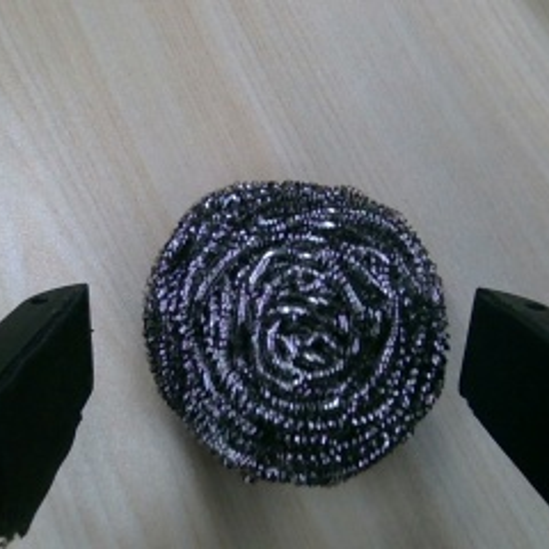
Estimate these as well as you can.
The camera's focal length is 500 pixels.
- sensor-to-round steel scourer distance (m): 0.09
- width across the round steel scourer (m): 0.06
